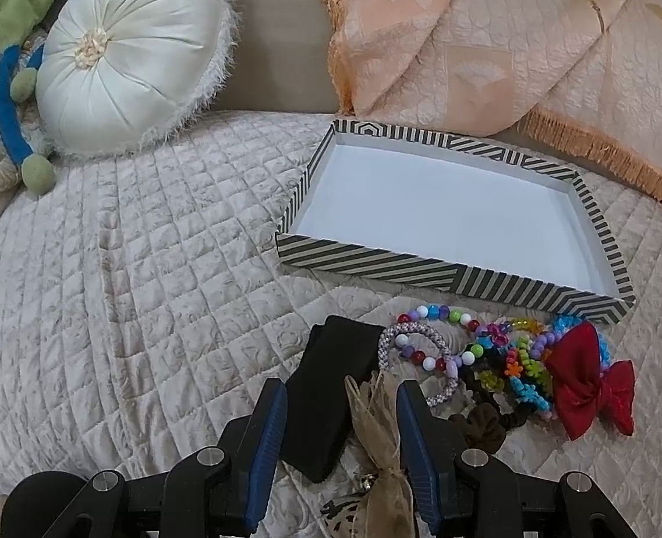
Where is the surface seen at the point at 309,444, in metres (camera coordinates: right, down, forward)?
(-0.012, 0.097, 0.182)

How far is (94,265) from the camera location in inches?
12.13

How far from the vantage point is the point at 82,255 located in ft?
1.05

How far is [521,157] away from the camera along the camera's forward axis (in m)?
0.40

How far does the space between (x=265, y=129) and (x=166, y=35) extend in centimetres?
21.2

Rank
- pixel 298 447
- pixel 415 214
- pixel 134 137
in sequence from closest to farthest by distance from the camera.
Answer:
pixel 298 447, pixel 415 214, pixel 134 137

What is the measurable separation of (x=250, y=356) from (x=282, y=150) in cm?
29.7

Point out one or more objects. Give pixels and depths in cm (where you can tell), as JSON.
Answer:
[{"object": "green-blue plush toy", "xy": [22, 79]}, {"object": "beige gauze bow", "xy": [382, 483], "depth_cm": 16.2}, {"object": "striped tray", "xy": [436, 268], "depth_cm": 26.6}, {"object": "red bow", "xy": [586, 384], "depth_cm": 20.0}, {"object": "peach fringed blanket", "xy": [519, 41], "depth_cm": 37.7}, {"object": "round white cushion", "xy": [123, 70], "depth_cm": 39.3}]

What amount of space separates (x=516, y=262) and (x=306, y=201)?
21.2 centimetres

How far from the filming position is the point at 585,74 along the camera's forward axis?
363 mm

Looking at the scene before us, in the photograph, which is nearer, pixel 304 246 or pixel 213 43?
pixel 304 246

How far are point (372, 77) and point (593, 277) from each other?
1.292 feet

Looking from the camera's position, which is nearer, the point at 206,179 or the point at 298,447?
the point at 298,447

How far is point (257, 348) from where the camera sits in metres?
0.25

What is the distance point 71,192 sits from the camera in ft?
1.36

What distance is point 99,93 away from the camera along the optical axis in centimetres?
39.8

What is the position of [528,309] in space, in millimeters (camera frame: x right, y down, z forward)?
(171, 31, 278)

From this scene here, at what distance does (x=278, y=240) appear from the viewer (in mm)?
285
